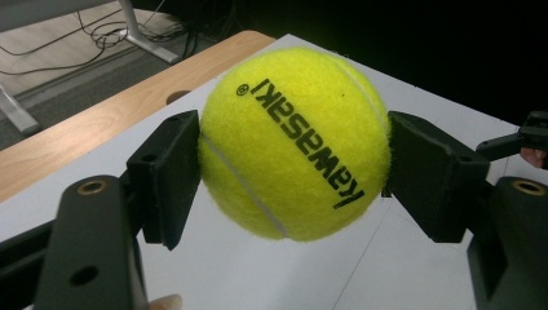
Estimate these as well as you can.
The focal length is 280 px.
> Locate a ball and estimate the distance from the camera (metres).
(294, 141), 0.088 meters
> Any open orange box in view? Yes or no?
No
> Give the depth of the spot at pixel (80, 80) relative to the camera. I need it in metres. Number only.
1.524
